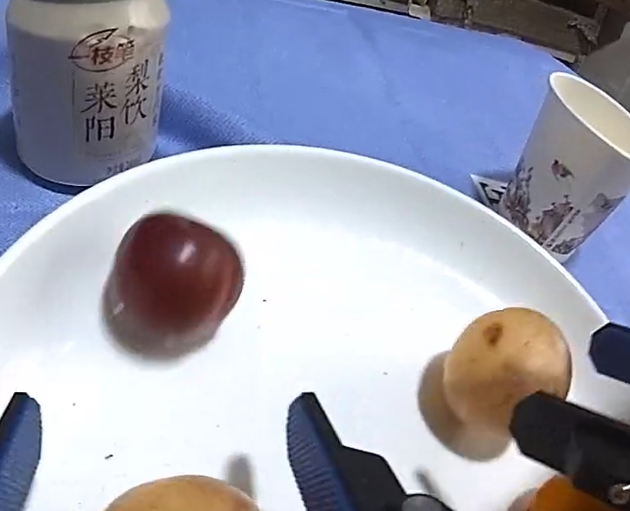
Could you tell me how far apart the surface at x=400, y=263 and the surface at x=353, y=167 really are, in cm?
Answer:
About 4.3 cm apart.
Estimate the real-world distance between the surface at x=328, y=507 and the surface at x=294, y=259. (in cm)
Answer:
Around 12.1 cm.
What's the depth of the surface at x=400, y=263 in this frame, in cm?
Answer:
Depth: 22.0 cm.
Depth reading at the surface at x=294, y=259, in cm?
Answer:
About 20.4 cm.
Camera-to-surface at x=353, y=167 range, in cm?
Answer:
21.9 cm from the camera.
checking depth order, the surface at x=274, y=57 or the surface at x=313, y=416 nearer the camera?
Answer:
The surface at x=313, y=416 is closer to the camera.
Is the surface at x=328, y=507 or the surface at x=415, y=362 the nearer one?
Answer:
The surface at x=328, y=507 is nearer the lens.
